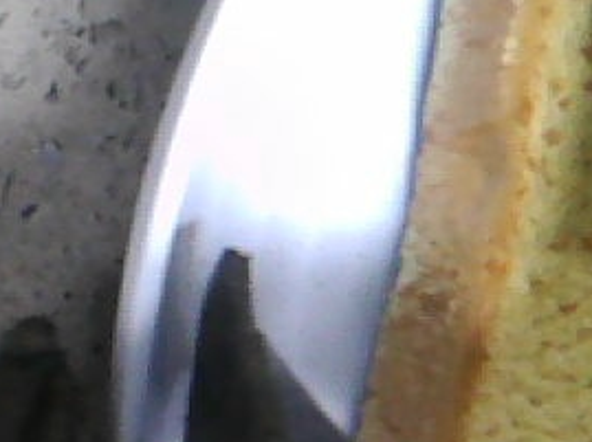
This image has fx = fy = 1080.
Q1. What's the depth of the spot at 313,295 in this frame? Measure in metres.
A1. ~0.150 metres

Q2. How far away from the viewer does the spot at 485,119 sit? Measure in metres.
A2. ~0.145 metres

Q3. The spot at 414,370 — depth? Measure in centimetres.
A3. ~14.9 centimetres

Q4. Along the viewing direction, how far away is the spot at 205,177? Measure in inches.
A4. ~5.3 inches

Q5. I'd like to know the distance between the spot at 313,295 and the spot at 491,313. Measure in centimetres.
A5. ~2.3 centimetres

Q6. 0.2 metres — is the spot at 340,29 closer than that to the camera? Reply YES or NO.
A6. YES

